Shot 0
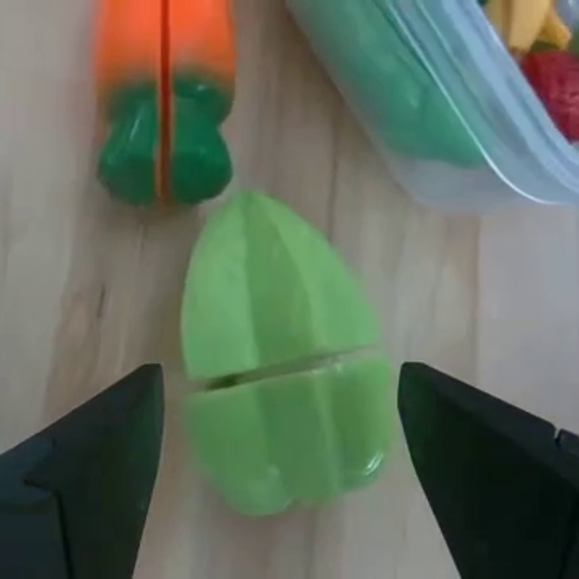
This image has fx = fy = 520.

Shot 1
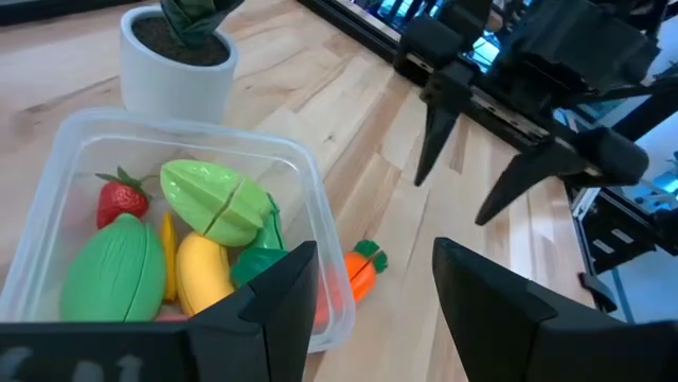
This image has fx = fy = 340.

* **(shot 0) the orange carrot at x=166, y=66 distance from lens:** 127 mm
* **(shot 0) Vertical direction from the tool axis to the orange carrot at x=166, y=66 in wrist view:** up
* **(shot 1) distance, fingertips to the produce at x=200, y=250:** 159 mm
